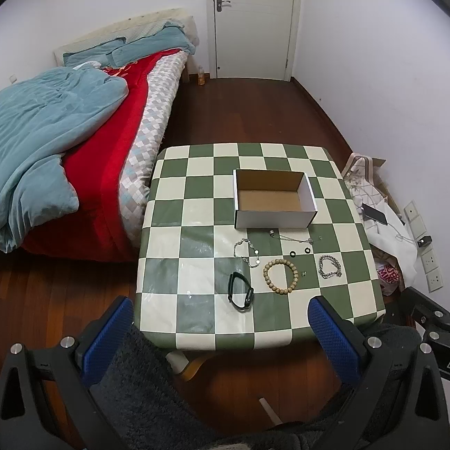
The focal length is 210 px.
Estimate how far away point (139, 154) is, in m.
0.618
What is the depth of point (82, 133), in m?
0.577
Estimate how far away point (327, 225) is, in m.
0.496
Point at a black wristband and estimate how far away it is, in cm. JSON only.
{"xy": [240, 291], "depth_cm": 42.3}
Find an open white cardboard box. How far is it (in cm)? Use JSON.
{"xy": [273, 218], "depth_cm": 45.5}
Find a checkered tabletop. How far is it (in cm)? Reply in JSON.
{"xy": [183, 215], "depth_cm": 51.4}
